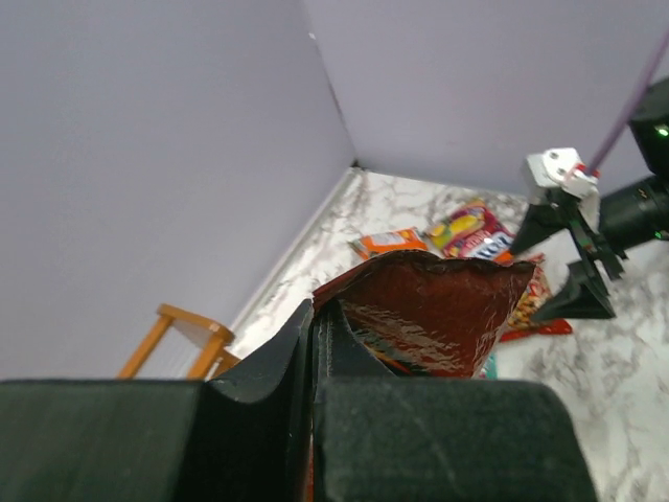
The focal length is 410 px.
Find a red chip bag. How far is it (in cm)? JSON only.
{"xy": [433, 313], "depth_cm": 15.8}
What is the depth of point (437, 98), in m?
0.78
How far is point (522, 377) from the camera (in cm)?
59.3
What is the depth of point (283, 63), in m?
0.77
